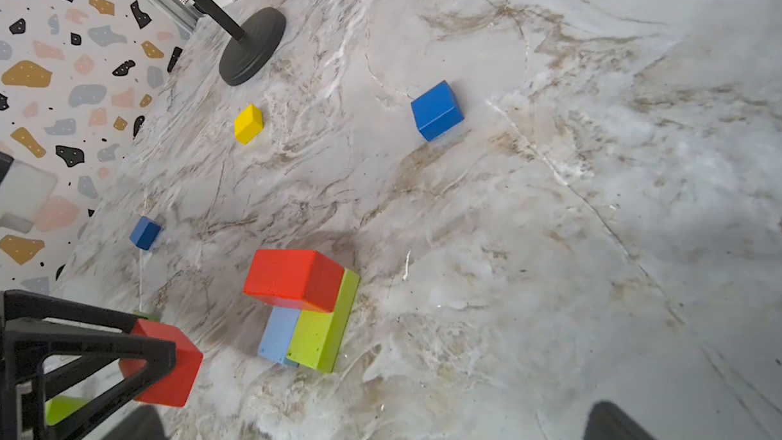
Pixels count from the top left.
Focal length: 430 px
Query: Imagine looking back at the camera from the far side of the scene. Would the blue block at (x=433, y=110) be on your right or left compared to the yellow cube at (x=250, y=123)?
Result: left
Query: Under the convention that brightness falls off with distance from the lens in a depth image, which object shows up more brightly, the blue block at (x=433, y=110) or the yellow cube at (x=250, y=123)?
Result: the blue block
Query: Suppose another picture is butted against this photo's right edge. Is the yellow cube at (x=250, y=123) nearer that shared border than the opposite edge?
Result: no
